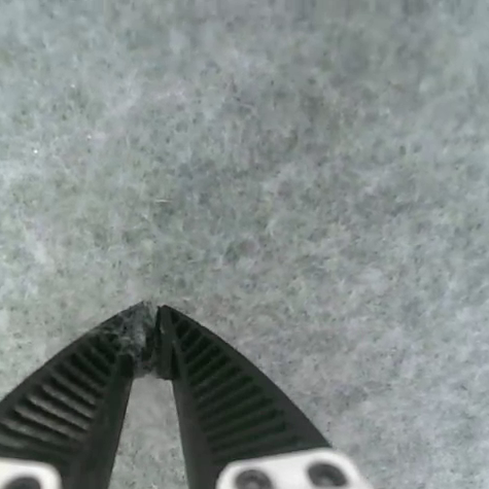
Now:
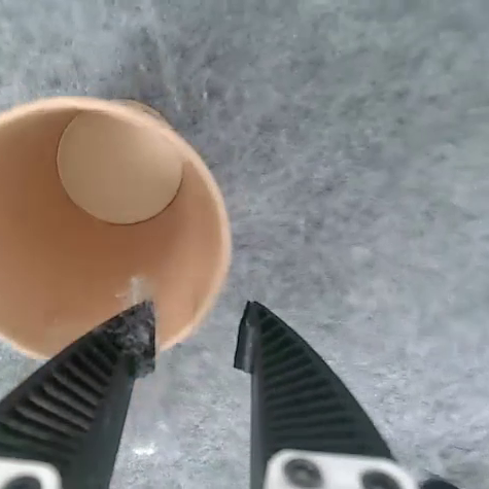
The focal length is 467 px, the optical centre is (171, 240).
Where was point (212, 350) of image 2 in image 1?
[381, 397]
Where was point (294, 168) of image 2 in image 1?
[467, 68]
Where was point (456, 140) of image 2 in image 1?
out of view
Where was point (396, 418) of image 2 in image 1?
out of view
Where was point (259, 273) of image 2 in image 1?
[438, 250]
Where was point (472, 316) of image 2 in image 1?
out of view
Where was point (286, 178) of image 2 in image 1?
[457, 86]
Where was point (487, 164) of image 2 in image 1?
out of view
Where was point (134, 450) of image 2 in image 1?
out of view
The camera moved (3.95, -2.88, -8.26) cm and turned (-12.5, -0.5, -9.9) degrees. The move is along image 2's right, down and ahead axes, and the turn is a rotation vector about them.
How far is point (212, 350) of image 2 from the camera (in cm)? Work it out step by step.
Same point in image 1: (381, 397)
Lens distortion: small
Without the rotation = (381, 397) rotated by (12.5, 0.5, 9.9) degrees = (354, 322)
Parallax in x = 354 − 212 = 142 px
Pixels from centre = 354 − 171 = 183 px
Depth = (focal length × move right − pixels from centre × move ahead) / parallax = (467 × 3.95 − 183 × (-8.26)) / 142 = (1844.65 − (-1511.58)) / 142 = 3356.23 / 142 = 23.6 cm
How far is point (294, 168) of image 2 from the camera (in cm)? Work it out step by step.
Same point in image 1: (467, 68)
Lens distortion: small
Without the rotation = (467, 68) rotated by (12.5, 0.5, 9.9) degrees = (540, 2)
Parallax in x = 540 − 294 = 246 px
Pixels from centre = 540 − 171 = 369 px
Depth = (focal length × move right − pixels from centre × move ahead) / parallax = (467 × 3.95 − 369 × (-8.26)) / 246 = (1844.65 − (-3047.94)) / 246 = 4892.59 / 246 = 19.9 cm
